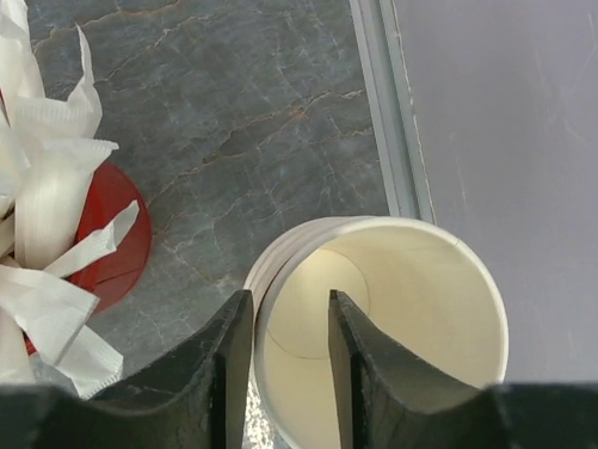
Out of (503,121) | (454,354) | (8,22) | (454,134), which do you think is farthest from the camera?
(454,134)

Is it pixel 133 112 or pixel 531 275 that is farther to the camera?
pixel 133 112

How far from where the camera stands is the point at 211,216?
0.305 m

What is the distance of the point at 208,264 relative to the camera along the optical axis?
30.3cm

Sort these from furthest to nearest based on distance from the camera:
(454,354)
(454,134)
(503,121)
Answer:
(454,134)
(503,121)
(454,354)

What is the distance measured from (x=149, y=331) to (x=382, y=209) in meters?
0.176

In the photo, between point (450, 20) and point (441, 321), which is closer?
point (441, 321)

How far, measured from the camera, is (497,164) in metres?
0.278

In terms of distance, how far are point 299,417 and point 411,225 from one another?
0.083 meters

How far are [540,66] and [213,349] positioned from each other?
220 mm

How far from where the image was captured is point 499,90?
264mm

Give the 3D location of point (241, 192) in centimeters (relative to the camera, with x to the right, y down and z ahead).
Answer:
(-3.8, -2.1, 30.9)

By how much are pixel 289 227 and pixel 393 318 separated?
0.119m

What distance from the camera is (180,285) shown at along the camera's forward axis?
0.300 meters

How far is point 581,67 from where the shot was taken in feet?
0.686

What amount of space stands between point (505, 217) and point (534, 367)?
3.59 inches

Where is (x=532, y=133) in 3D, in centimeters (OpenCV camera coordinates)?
(12.3, -4.8, 24.5)

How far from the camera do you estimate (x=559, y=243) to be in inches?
9.49

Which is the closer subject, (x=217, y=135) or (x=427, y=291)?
(x=427, y=291)

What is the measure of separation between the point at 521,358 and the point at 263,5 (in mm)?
283

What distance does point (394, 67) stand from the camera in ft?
1.167

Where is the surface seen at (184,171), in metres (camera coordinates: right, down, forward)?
(-0.074, -0.034, 0.303)

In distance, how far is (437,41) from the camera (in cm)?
31.4
